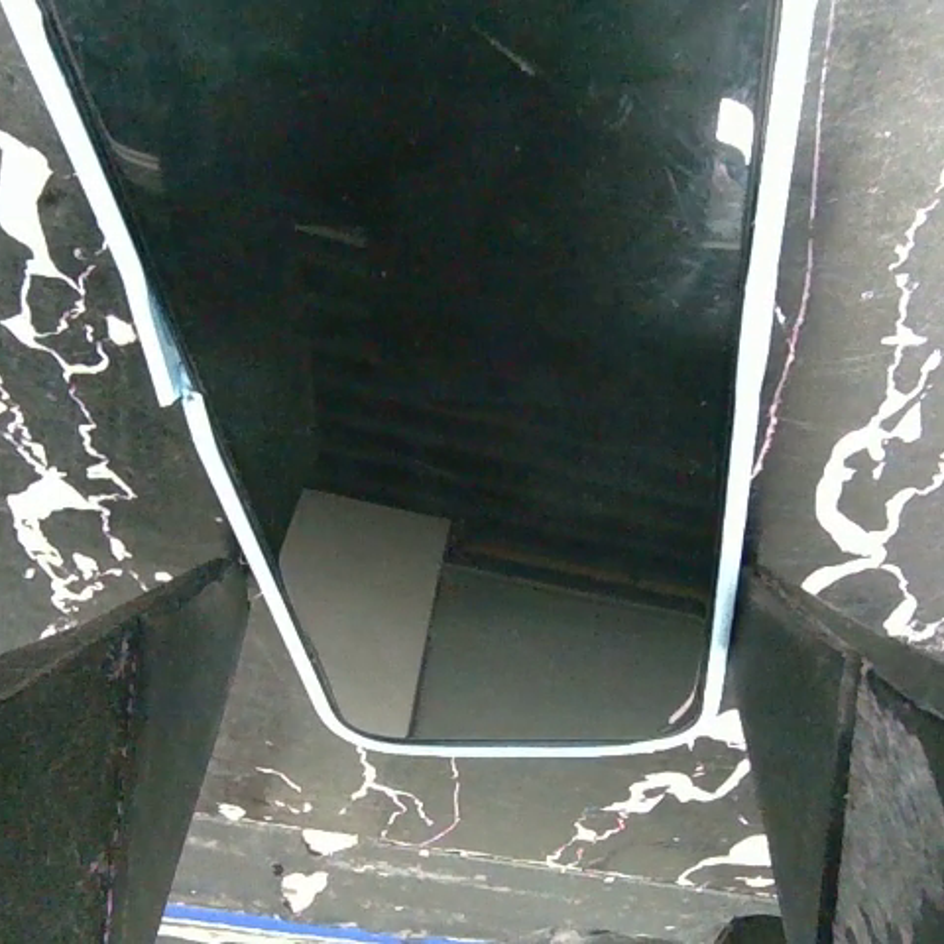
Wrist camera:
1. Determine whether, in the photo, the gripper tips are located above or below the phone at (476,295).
below
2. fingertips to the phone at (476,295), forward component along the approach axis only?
0.9 centimetres
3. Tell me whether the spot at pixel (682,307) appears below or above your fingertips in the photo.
above
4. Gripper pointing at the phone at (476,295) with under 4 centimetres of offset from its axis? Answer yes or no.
no
